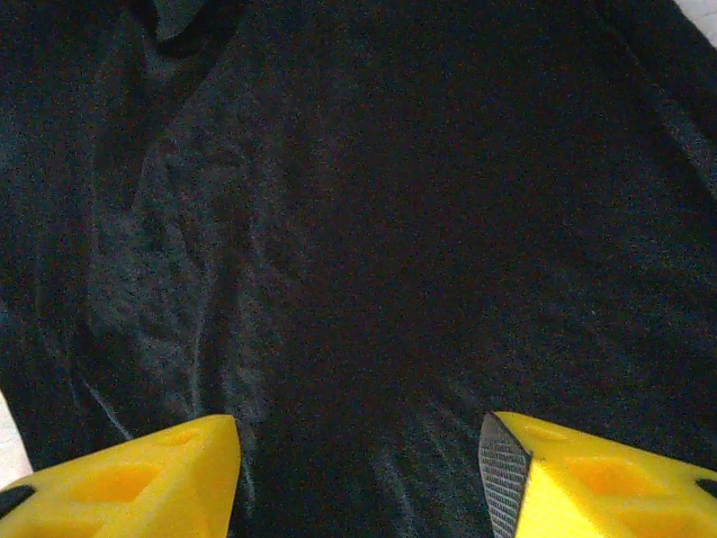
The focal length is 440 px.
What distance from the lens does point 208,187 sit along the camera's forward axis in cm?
22.7

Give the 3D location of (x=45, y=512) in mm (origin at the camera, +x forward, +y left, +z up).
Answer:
(57, 41, -32)

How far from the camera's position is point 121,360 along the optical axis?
285mm

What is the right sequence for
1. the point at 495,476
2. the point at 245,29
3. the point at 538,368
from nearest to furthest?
the point at 495,476
the point at 538,368
the point at 245,29

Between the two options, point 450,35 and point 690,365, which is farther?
point 450,35

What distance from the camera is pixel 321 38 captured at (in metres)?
0.184

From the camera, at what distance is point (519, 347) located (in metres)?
0.158

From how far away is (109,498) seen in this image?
0.071 m

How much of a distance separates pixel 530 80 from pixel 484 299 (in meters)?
0.076

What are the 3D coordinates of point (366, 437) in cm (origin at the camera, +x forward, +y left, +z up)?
(19.6, -0.4, -7.5)

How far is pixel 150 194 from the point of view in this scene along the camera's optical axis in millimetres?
248

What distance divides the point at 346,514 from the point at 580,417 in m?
0.120

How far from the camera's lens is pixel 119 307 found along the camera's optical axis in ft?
0.918

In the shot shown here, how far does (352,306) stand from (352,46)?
0.107 m

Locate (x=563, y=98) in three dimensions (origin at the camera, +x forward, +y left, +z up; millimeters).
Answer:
(142, -66, 55)

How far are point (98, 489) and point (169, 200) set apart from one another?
19.9 centimetres

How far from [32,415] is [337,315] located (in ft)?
0.992

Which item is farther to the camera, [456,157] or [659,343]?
[456,157]

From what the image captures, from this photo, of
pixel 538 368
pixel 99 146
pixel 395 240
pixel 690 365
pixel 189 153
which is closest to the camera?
pixel 690 365

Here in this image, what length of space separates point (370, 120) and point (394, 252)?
0.054 metres

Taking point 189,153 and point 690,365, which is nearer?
point 690,365

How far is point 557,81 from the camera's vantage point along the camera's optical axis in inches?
5.60

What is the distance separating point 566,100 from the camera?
14.2cm
